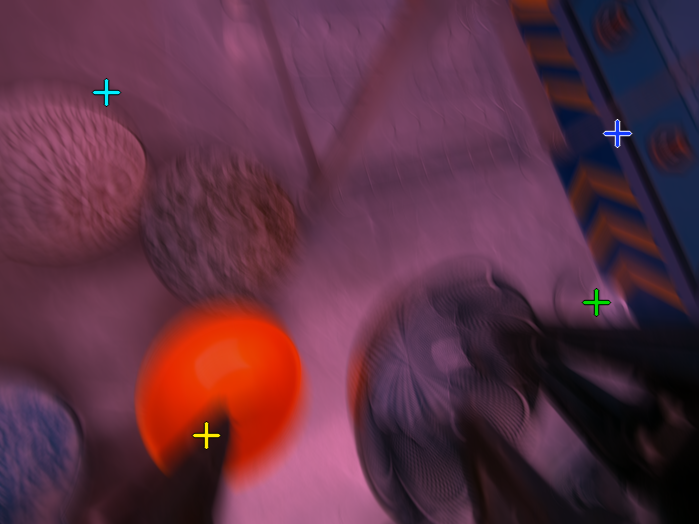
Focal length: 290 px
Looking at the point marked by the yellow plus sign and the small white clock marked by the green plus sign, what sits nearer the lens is the point marked by the yellow plus sign.
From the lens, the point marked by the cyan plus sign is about 274 millimeters away.
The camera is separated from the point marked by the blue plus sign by 477 millimeters.
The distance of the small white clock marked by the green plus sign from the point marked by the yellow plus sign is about 484 millimeters.
